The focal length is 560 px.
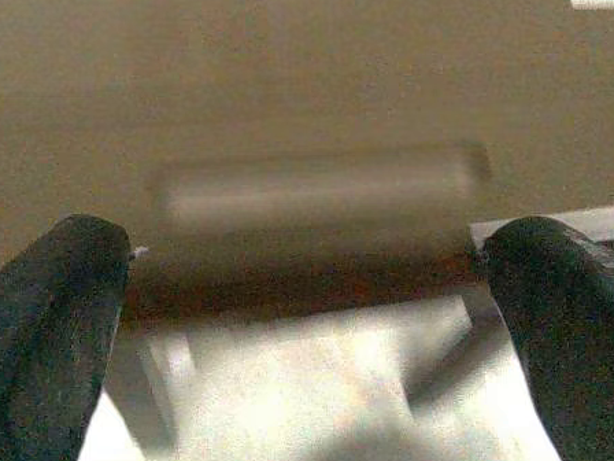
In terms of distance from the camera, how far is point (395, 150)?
20.9 cm

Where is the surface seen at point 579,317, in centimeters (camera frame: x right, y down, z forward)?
(3.7, 1.2, 7.9)

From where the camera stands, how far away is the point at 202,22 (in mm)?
158

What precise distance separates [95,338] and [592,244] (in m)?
0.076

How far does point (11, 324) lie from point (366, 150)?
0.159 meters

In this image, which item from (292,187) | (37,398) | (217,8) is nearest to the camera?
(37,398)

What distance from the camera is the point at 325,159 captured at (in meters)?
0.205

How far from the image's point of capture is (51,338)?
6.8 cm

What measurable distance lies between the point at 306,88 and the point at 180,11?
48 mm

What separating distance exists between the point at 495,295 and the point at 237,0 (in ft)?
0.352

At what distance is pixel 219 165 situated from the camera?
0.196 meters

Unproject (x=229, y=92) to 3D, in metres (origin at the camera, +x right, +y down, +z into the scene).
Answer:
(-0.025, -0.045, 0.178)

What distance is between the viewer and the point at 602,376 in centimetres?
7.5

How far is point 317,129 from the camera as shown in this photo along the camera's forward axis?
19.5cm

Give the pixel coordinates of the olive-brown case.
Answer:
[281,56]

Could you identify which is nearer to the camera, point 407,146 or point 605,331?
point 605,331

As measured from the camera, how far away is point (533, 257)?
9.0 cm

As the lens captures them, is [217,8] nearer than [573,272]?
No
